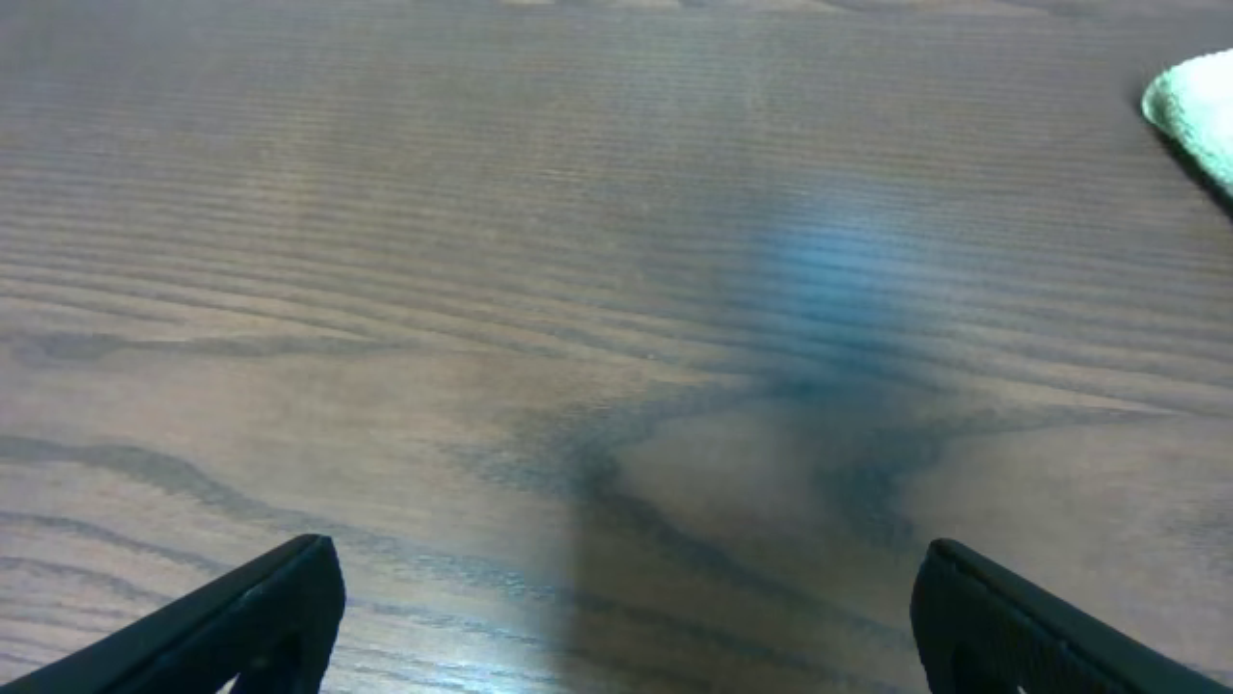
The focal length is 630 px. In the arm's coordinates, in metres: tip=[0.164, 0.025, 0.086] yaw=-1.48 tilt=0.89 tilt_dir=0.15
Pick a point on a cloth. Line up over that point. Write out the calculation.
Cloth: at (1187, 97)
Where the gripper would land: (641, 603)
Error right in the picture ≈ 0.203 m
Error up in the picture ≈ 0.172 m
Picture right, in the arm's axes = (cos(yaw), sin(yaw)) = (cos(-1.48), sin(-1.48)) = (0.091, -0.996)
Picture up, in the arm's axes = (-sin(yaw), cos(yaw)) = (0.996, 0.091)
Move = error right × picture right + error up × picture up = 0.203 × (0.091, -0.996) + 0.172 × (0.996, 0.091) = (0.190, -0.187) m
Target = tip + move = (0.164, 0.025) + (0.190, -0.187) = (0.354, -0.162) m
Length of the move = √(0.190² + (-0.187)²) = 0.267 m
Lined up already (within 0.02 m)? 0.267 ≥ 0.02, so no
